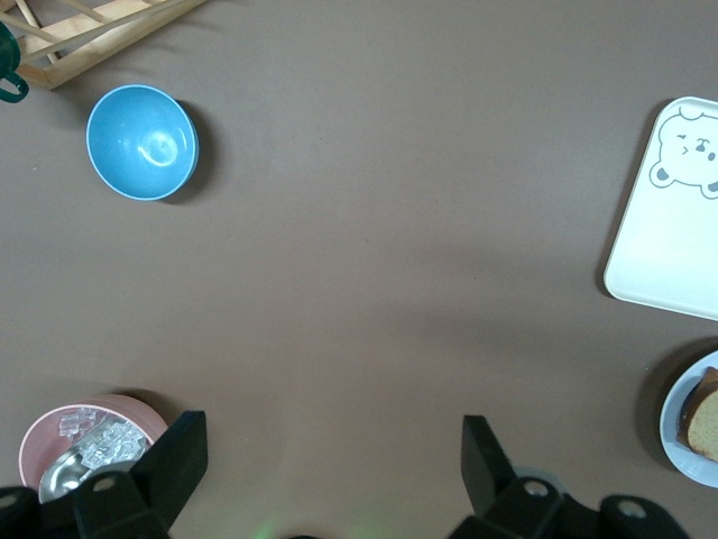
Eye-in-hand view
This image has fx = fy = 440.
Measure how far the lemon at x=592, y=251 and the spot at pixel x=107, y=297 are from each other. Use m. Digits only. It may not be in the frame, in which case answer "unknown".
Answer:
unknown
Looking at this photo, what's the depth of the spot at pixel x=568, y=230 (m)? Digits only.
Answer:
0.581
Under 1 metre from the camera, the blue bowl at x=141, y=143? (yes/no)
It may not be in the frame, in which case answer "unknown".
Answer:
Yes
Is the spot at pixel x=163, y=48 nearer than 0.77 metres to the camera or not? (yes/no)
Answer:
Yes
